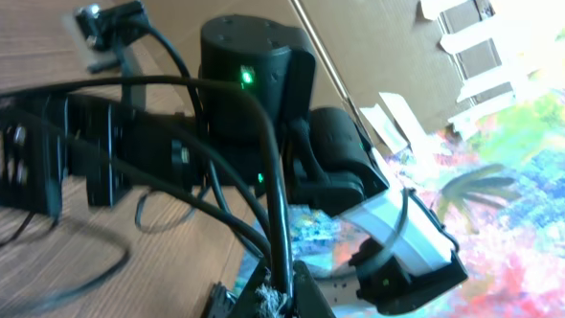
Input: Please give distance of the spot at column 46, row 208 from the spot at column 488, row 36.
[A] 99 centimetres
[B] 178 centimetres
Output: [A] 99 centimetres
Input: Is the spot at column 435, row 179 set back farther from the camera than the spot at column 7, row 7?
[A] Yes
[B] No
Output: [A] Yes
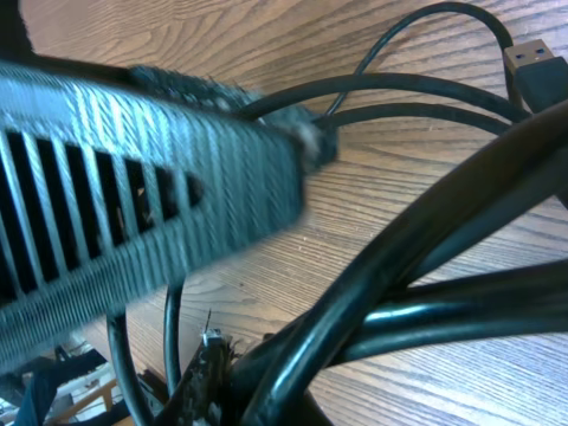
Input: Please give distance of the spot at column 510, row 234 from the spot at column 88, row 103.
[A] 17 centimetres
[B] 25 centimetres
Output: [B] 25 centimetres
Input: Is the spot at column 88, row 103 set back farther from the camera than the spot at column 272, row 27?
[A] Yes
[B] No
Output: [B] No
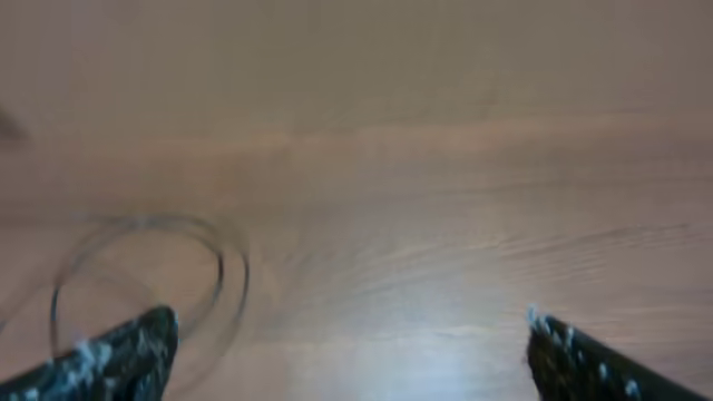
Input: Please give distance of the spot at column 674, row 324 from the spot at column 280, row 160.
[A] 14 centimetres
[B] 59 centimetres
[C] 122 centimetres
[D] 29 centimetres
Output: [B] 59 centimetres
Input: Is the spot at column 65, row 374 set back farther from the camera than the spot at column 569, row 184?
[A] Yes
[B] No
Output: [B] No
